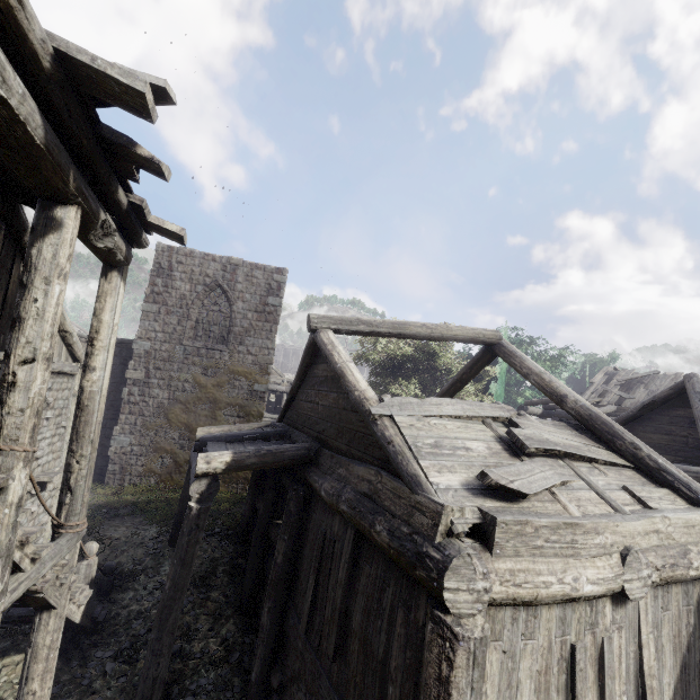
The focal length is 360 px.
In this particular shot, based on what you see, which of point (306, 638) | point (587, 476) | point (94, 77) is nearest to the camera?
point (94, 77)

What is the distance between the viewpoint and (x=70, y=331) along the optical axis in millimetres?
9461

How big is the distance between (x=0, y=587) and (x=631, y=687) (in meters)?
7.26

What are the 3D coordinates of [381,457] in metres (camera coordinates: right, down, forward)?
(0.45, 1.53, 5.17)

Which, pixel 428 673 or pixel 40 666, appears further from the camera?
pixel 40 666

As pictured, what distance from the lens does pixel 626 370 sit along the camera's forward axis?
26.0 meters

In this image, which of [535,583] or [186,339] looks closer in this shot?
[535,583]

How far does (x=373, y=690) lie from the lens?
4.00 metres

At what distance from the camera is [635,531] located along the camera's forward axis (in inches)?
180

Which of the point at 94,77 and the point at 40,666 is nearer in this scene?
the point at 94,77

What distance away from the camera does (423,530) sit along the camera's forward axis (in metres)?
3.93

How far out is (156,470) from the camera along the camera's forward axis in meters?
15.4

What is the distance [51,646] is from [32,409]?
4466mm

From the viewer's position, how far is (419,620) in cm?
365

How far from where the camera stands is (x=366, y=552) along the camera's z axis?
4.86m

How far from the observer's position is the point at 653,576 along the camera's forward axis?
4422 millimetres

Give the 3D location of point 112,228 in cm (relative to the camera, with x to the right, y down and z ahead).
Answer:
(-376, -192, 567)

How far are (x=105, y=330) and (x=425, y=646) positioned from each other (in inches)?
263

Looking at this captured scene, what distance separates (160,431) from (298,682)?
40.8 feet

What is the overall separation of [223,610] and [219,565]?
1608 mm

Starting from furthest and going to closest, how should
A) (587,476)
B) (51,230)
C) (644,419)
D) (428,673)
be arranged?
(644,419) > (587,476) > (51,230) > (428,673)

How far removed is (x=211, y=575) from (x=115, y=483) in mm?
7924

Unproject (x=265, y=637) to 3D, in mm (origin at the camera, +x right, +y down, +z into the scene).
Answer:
(-1636, 5546, 6939)
